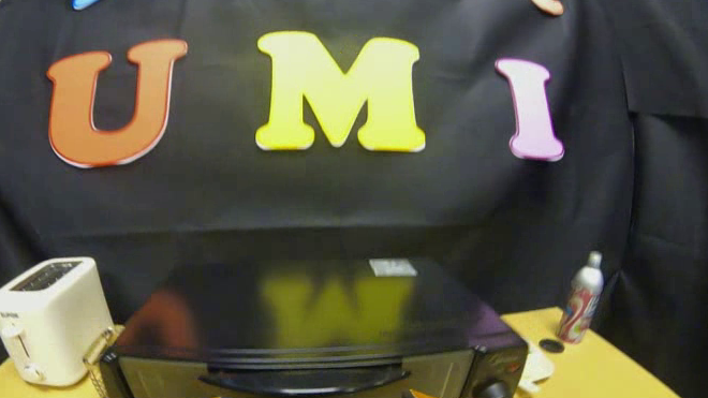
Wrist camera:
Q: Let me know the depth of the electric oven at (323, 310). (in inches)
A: Roughly 9.7 in
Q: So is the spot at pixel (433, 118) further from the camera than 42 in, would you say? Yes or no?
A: No
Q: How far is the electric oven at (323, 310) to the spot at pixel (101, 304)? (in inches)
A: Roughly 16.4 in
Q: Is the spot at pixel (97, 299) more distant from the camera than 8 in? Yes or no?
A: Yes
